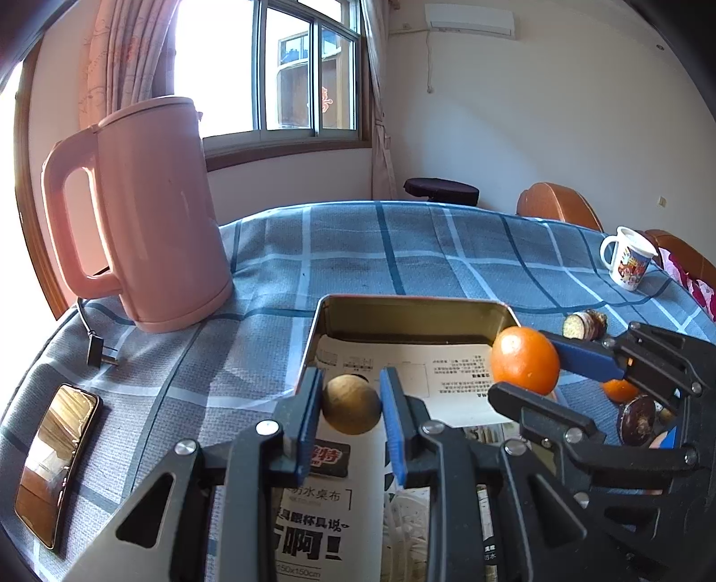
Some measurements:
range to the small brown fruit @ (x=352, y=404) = 10.4 centimetres
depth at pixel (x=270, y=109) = 117.8 centimetres
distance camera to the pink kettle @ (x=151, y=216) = 19.3 centimetres
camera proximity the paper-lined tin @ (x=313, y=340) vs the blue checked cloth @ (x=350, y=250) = the paper-lined tin
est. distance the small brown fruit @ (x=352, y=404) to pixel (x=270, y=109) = 161.3 centimetres
